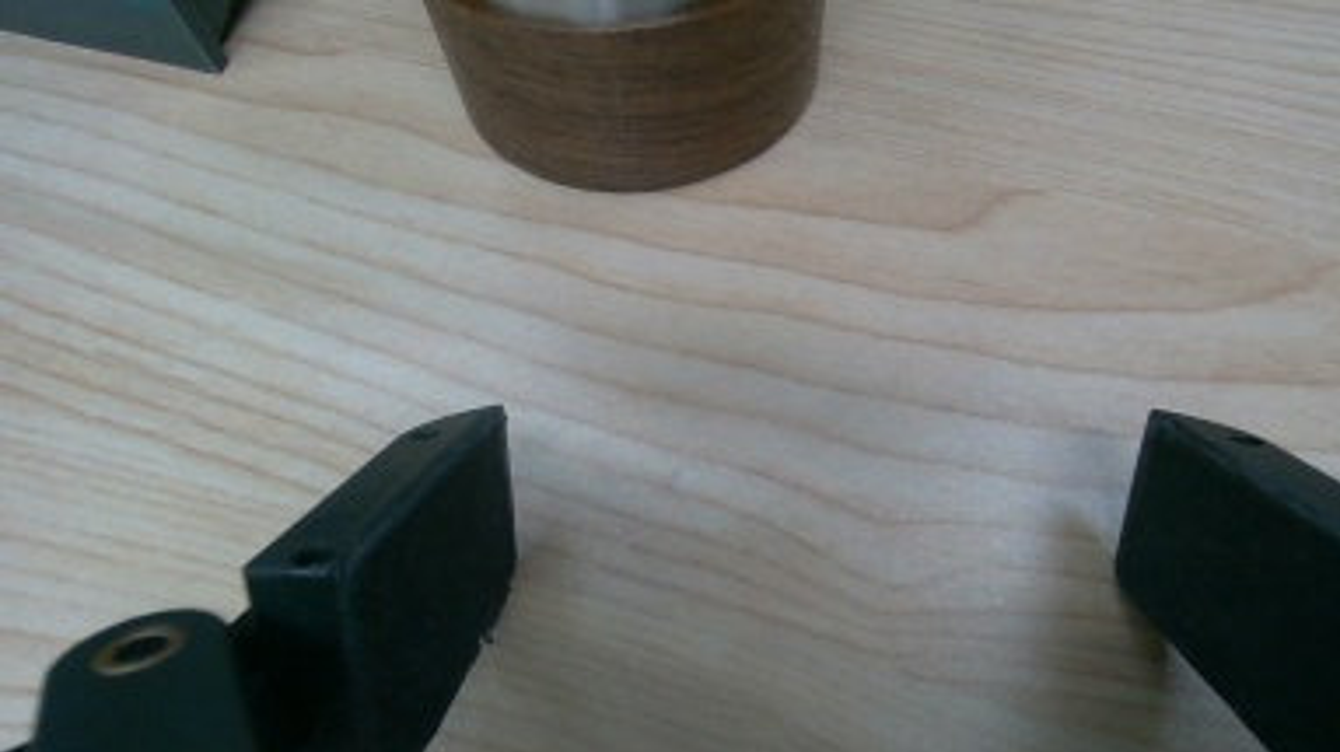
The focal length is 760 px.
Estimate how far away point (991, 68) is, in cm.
14.7
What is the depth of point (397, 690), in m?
0.064
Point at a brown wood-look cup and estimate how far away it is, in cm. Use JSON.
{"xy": [624, 106], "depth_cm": 11.7}
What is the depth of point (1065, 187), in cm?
13.3
